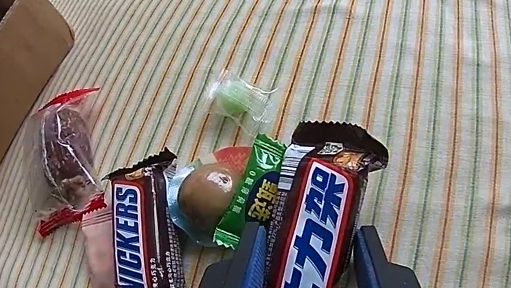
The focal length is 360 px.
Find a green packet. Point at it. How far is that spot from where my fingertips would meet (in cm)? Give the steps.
Where the fingertips would meet: at (308, 244), depth ≈ 12.9 cm
Green packet: at (252, 200), depth ≈ 13.3 cm
Ahead = object depth - fingertip depth = 13.3 - 12.9 = 0.4 cm
Right of the fingertips ≈ -2.1 cm
Down from the fingertips ≈ -1.6 cm
Distance = √(ahead² + right² + down²) = √(0.4² + (-2.1)² + (-1.6)²) = 2.7 cm
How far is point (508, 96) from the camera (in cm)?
14.3
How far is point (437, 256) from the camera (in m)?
0.122
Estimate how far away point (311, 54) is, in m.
0.173
